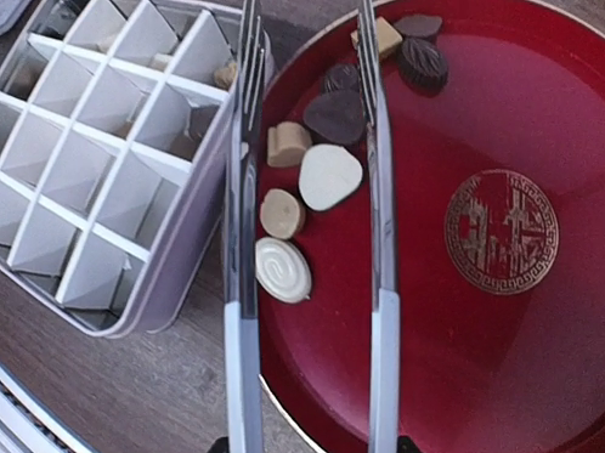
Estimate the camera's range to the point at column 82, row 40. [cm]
22.7 cm

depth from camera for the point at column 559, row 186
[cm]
21.0 cm

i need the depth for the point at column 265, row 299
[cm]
22.0 cm

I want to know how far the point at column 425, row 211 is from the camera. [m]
0.218 m

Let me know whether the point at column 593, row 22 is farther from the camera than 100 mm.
yep

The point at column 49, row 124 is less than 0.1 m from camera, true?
nope

